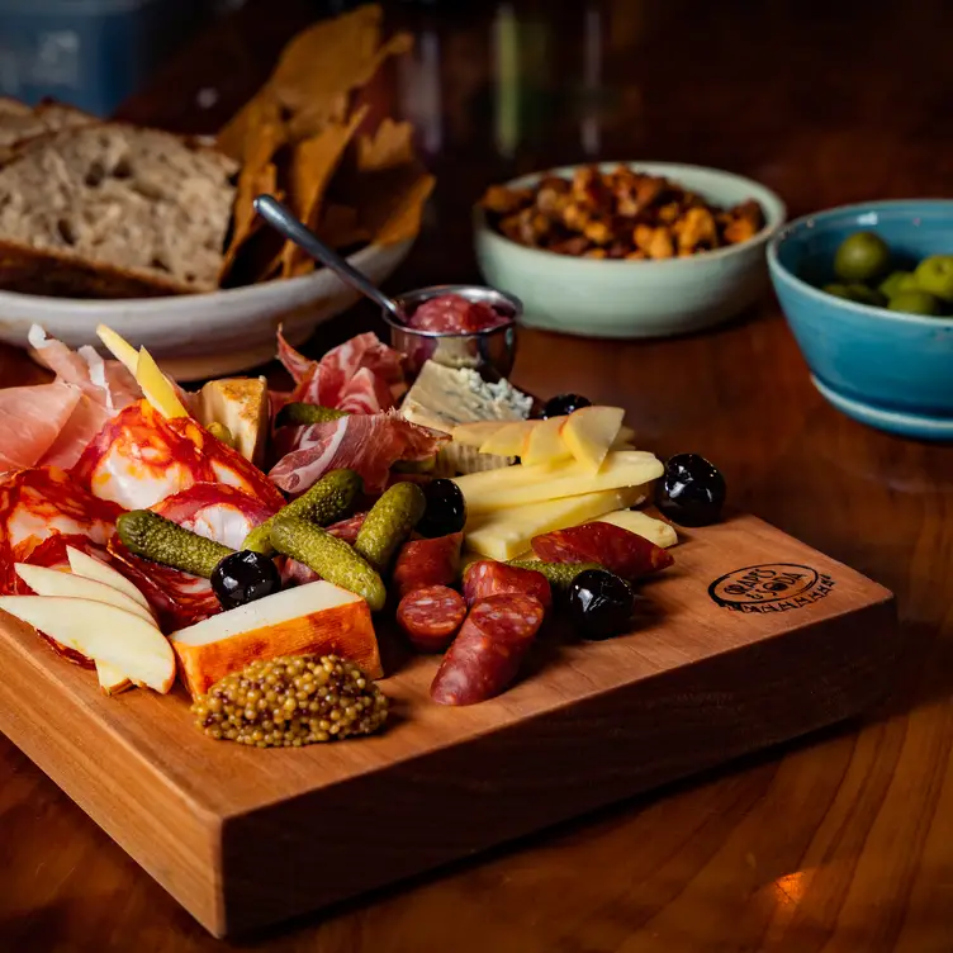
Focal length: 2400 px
What's your best estimate of how long the bowl of nuts at x=629, y=246 is?
About 5.0in.
Let me know the depth of the bowl of nuts at x=629, y=246.
Close to 41.5in.
what length is the cheese slice at x=555, y=480
2.6in end to end.
As seen in the photo, which lies farther from the camera: the cheese slice at x=555, y=480 or the small metal spoon at x=323, y=252?
The small metal spoon is further away.
